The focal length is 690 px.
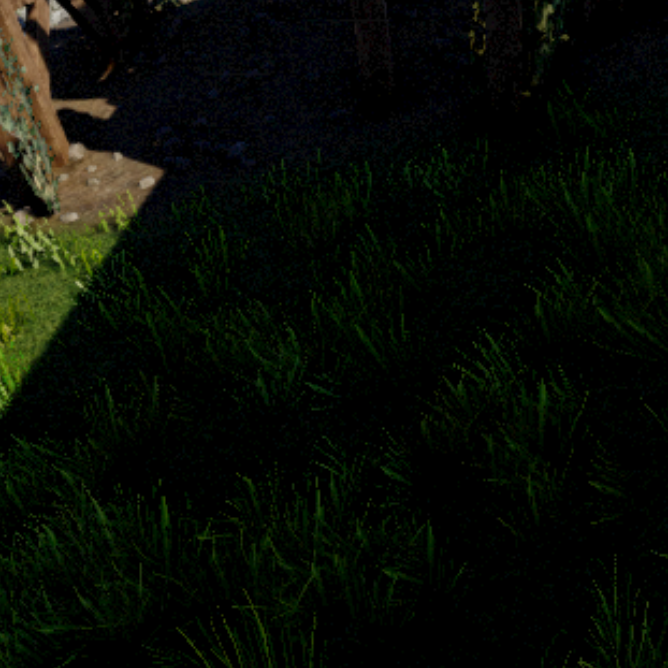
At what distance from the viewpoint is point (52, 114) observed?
32.1 feet

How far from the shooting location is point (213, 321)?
5988 mm

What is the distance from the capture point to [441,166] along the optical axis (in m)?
7.18

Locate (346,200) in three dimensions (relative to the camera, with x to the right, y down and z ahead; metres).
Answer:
(0.09, -1.33, 6.93)

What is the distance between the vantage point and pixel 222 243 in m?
6.56

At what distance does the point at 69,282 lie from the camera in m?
7.11

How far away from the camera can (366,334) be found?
5.26 meters

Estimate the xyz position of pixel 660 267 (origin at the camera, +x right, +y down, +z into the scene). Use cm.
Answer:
(207, -43, 468)

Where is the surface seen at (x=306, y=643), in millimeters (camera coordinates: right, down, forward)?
(-143, 1409, 3138)

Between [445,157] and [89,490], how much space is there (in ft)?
15.9

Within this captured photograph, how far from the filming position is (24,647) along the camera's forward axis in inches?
138

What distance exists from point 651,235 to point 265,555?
337 cm

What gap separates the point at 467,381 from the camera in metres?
4.77

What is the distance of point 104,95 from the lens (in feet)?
38.7
